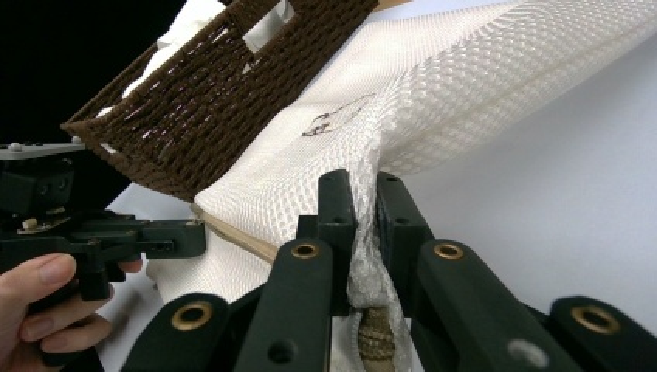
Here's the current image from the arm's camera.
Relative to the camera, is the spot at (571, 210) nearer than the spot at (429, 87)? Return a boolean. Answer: false
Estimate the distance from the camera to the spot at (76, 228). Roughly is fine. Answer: 241 millimetres, roughly.
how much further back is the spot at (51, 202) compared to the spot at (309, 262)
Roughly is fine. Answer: 164 millimetres.
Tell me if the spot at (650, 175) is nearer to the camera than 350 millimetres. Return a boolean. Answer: true
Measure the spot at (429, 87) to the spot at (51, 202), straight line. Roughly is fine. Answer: Around 257 millimetres, point to point.
